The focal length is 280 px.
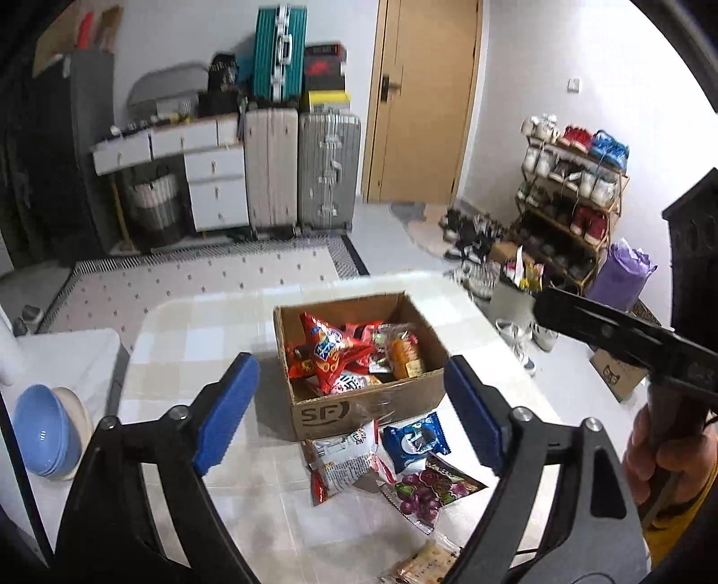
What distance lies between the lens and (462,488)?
0.276m

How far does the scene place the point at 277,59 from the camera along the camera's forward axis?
1330 mm

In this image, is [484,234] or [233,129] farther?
[484,234]

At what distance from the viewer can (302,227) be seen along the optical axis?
2.109 metres

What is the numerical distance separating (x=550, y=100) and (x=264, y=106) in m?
2.365

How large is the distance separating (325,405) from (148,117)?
2419 millimetres

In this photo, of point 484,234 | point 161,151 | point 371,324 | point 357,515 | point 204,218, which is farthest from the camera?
point 484,234

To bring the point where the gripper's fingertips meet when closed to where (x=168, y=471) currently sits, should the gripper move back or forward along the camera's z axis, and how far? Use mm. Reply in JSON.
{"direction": "back", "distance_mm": 78}

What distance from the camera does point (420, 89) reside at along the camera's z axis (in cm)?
211.9

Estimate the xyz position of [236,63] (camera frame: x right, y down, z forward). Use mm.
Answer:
(-841, -1615, 1382)

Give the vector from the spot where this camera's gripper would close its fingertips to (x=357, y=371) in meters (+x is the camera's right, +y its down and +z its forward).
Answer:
(0.008, 0.102, 0.296)

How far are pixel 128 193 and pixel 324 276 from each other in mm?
1639

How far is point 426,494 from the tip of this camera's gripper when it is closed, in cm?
31.7

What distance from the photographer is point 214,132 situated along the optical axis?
1.474m

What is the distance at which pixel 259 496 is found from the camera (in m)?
0.292

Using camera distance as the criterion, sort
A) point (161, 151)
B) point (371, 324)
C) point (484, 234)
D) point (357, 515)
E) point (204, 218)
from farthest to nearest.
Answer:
1. point (484, 234)
2. point (204, 218)
3. point (161, 151)
4. point (371, 324)
5. point (357, 515)

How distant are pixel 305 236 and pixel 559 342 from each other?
6.846 ft

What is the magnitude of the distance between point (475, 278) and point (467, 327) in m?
1.204

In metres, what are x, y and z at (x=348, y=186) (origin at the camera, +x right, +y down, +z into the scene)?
(-0.029, -0.738, 1.963)

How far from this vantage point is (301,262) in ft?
6.149

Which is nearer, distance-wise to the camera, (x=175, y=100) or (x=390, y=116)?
(x=175, y=100)

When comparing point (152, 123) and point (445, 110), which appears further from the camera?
point (445, 110)

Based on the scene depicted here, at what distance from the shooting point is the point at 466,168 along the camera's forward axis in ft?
9.302

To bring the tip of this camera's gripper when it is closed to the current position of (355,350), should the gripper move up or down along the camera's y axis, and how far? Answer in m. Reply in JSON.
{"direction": "down", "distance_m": 0.065}

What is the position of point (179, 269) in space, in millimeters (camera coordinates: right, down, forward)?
(-1229, -114, 1686)

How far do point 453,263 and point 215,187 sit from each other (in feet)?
6.051

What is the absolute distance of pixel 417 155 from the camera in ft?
8.384
